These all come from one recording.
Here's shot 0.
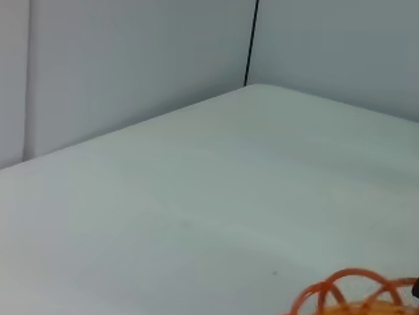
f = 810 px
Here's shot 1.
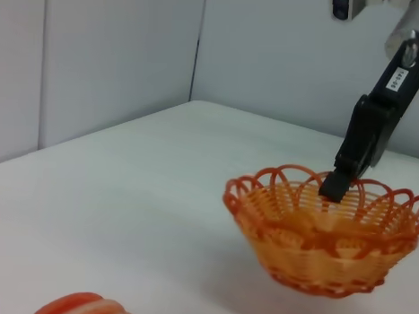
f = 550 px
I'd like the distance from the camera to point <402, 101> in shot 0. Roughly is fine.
About 84 cm.

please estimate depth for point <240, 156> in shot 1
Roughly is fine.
About 67 cm.

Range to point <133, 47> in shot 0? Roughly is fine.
About 67 cm.

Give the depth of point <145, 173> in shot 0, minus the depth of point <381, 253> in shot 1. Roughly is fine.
27 cm.

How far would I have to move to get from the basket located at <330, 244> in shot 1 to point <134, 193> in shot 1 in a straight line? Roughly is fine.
About 24 cm.

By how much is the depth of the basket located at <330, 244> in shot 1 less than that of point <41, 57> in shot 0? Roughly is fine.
25 cm.

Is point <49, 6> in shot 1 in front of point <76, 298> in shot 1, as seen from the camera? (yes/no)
No.

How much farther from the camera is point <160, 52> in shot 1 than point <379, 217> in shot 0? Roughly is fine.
19 cm.

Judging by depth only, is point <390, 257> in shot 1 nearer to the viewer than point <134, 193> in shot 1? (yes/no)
Yes.

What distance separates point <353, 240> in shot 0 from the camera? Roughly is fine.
About 53 cm.

